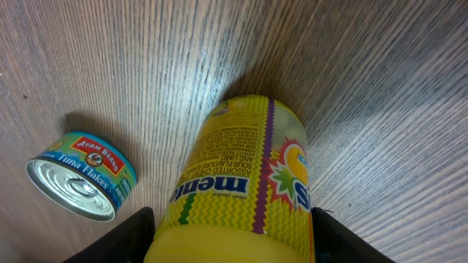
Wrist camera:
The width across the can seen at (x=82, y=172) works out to 6.5 cm.
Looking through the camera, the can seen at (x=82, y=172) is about 16.1 cm away.
